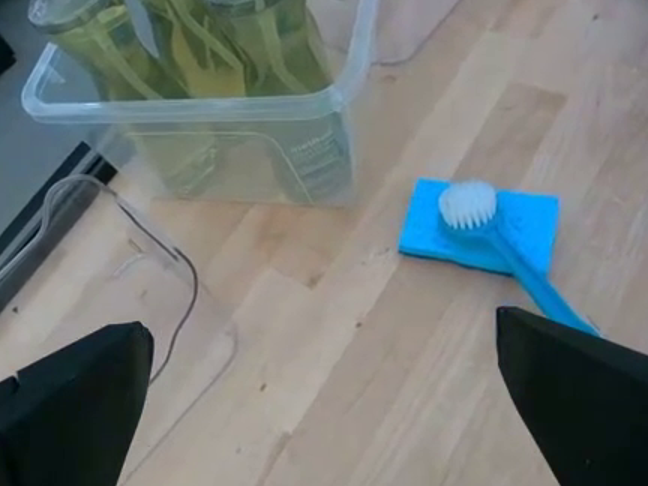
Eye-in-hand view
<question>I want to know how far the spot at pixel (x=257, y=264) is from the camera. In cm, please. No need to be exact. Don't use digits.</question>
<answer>Forty-one centimetres</answer>
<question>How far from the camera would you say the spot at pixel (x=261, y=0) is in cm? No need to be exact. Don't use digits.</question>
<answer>Twenty-six centimetres</answer>
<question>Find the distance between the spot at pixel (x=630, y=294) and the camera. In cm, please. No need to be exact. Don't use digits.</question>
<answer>Thirty-four centimetres</answer>
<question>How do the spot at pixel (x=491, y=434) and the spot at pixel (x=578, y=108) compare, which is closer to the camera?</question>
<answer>The spot at pixel (x=491, y=434)</answer>
